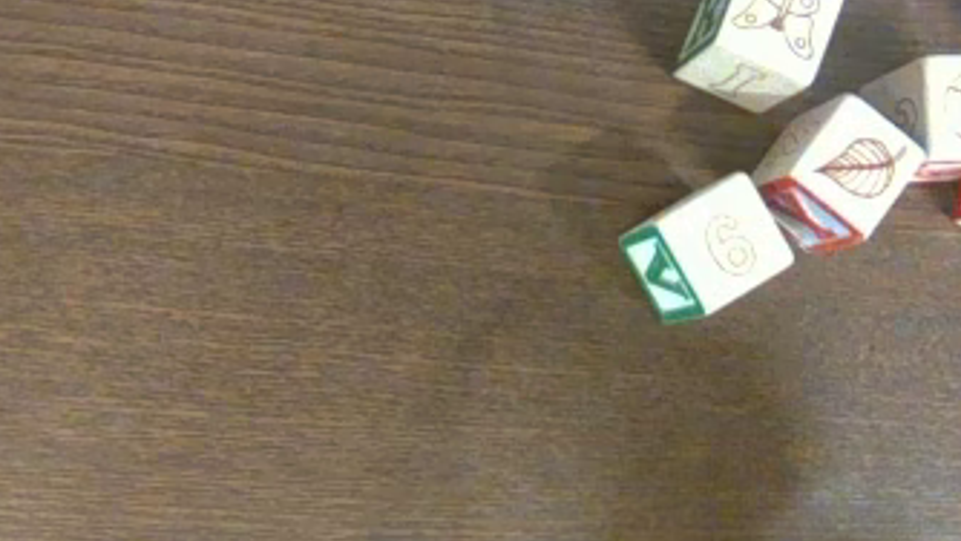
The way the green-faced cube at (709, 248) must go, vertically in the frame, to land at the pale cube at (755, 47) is up.
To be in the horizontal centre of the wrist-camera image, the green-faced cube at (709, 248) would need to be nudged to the left.
